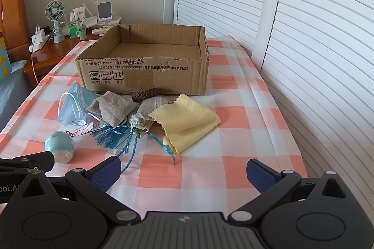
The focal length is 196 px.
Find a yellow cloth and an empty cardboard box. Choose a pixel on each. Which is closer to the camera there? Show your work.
Yellow cloth: at (188, 122), depth ≈ 29.0 cm
Empty cardboard box: at (144, 72), depth ≈ 33.9 cm
Comparison: 29.0 < 33.9
Closer: yellow cloth
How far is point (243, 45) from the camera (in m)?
0.625
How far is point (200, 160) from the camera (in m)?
0.264
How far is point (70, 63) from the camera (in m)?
0.471
